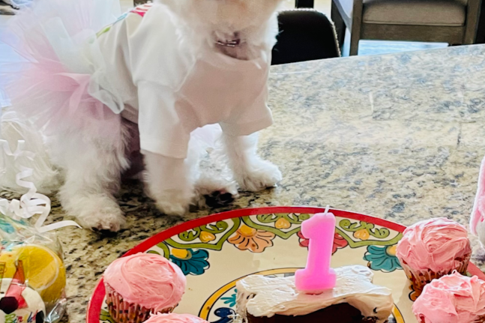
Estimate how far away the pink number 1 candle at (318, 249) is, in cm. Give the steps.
Edges: (315, 214), (315, 293)
Actual size ≈ 7.6 cm
Size in pixels = 293 − 214 = 79 px
Focal length ≈ 720 px
Distance = focal length × actual size / size in pixels = 720 × 7.6 / 79 = 69.3 cm
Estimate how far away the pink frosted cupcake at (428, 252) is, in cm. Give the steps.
Edges: (400, 264), (467, 232)
Actual size ≈ 7.7 cm
Size in pixels = √((467 − 400)² + (264 − 232)²) = 74 px
Distance = focal length × actual size / size in pixels = 720 × 7.7 / 74 = 74.9 cm
